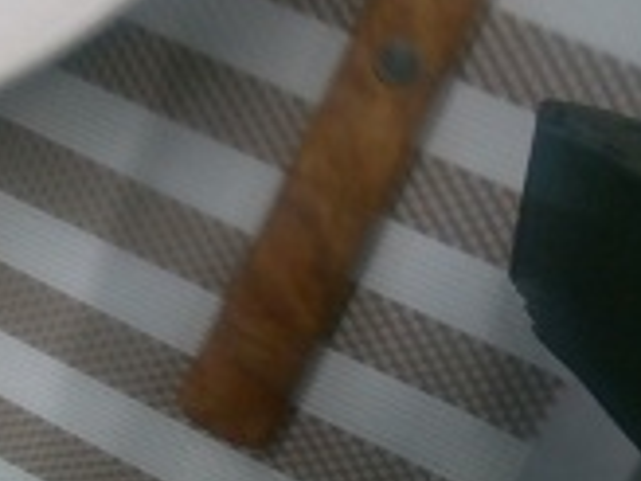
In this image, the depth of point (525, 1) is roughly 12.5 cm.
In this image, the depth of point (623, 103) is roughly 12.8 cm.
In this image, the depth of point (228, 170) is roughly 13.2 cm.
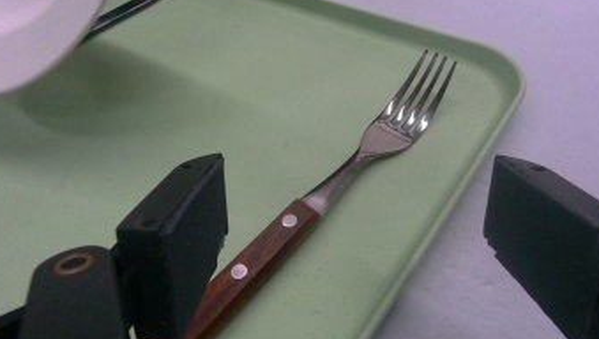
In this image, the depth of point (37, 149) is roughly 22.2 cm.
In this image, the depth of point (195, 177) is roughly 8.4 cm.
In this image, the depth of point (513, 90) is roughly 19.0 cm.
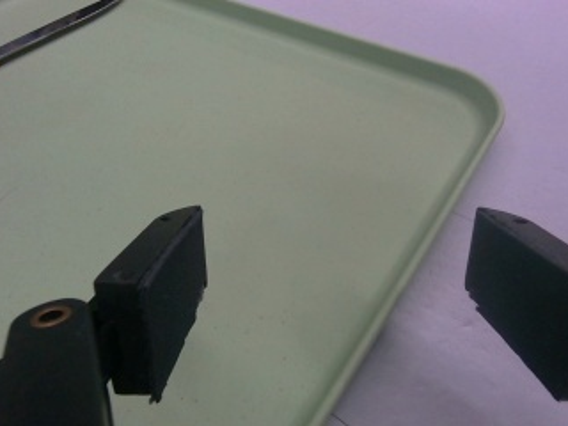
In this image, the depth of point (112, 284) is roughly 6.7 cm.
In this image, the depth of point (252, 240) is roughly 16.2 cm.
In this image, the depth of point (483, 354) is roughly 13.0 cm.
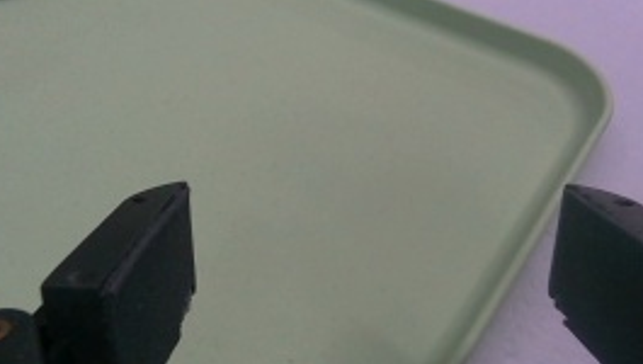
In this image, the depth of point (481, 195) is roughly 18.1 cm.
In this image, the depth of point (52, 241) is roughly 16.9 cm.
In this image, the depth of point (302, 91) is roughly 21.4 cm.
